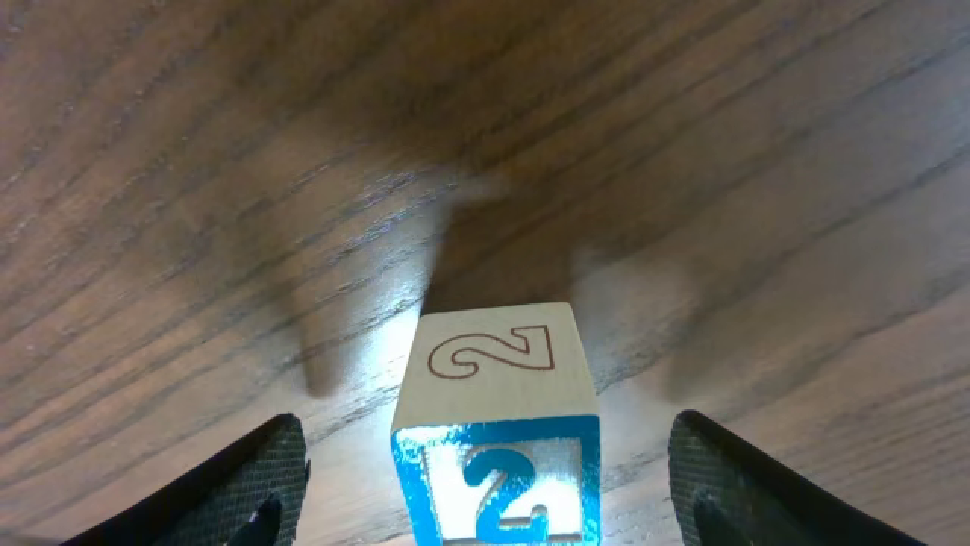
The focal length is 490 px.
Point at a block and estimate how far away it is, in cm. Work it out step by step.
Position in the image: (496, 419)
Edges: (393, 425), (597, 423)
Size in pixels = √((597 - 393)² + (425 - 423)²) = 204 px
Actual size ≈ 2.8 cm
Depth = focal length · actual size / size in pixels = 490 · 2.8 / 204 = 6.7 cm
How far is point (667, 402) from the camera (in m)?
0.102
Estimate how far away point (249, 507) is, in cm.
7.4
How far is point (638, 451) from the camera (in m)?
0.108
